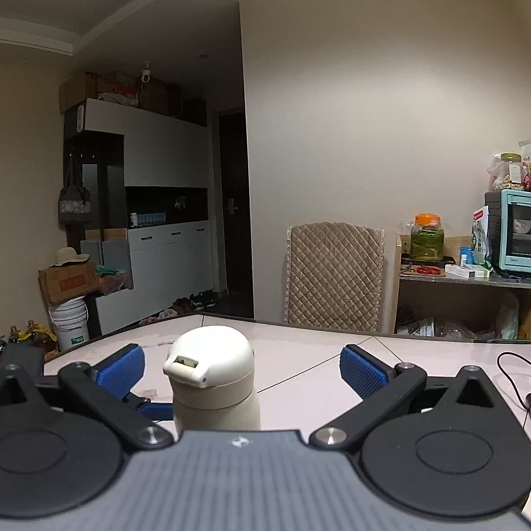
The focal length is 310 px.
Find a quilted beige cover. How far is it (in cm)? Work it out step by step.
Position in the image: (334, 275)
Edge pixels: (286, 274), (383, 278)
Apparent span = √((383 − 286)² + (278 − 274)²) = 97 px
Physical span ≈ 42.0 cm
Distance = focal length × physical span / apparent span = 310 × 42.0 / 97 = 134.2 cm
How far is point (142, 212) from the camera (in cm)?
272.8
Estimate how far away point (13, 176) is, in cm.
169.2
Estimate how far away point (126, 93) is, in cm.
209.4
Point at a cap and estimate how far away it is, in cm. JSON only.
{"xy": [211, 369], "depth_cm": 18.2}
